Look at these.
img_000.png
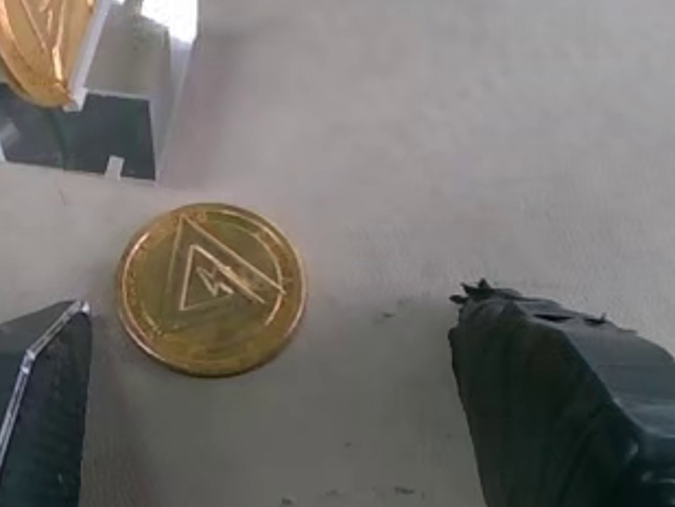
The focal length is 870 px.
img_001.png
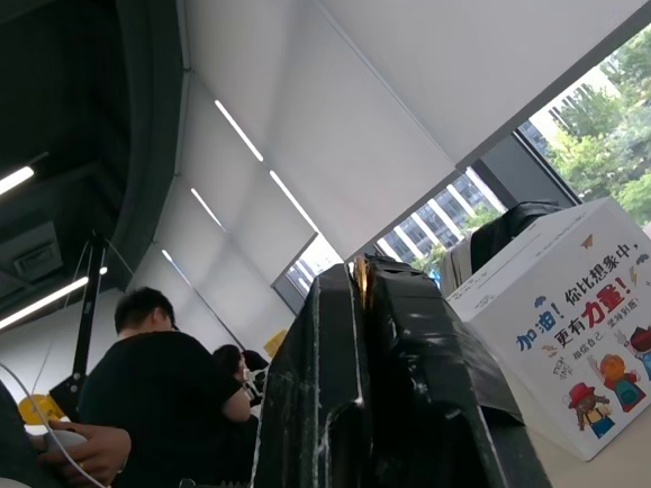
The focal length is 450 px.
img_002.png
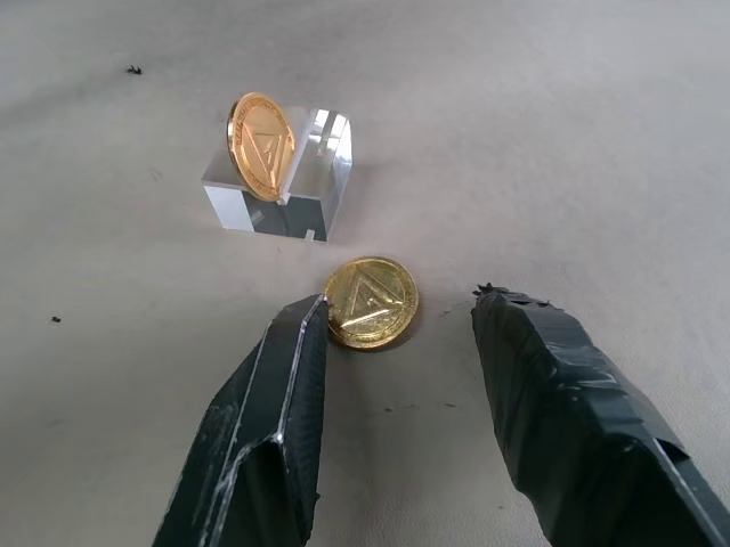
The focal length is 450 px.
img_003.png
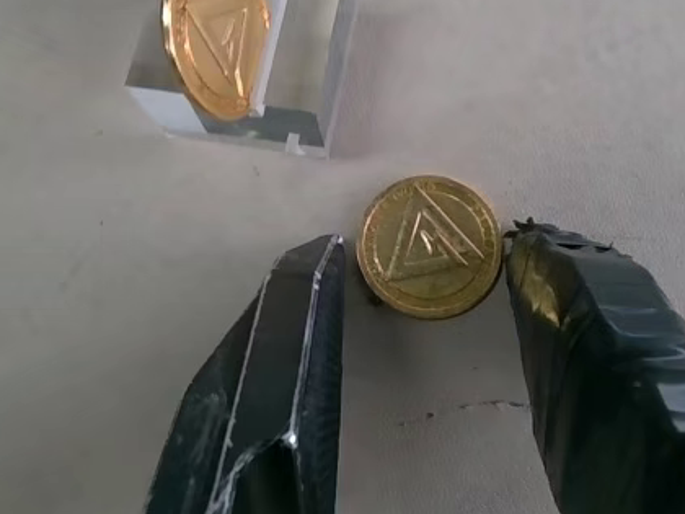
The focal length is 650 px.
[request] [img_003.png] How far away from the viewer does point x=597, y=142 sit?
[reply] The depth is 4.1 in.
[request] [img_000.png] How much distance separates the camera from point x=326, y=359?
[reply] Depth: 4.1 in.
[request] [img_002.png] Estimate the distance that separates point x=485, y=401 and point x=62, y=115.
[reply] 6.2 in or so.
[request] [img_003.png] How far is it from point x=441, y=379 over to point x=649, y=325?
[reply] My estimate is 1.5 in.
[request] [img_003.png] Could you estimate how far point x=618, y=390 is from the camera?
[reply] The depth is 2.5 in.
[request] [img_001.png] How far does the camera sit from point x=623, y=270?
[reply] That's 15.3 in.
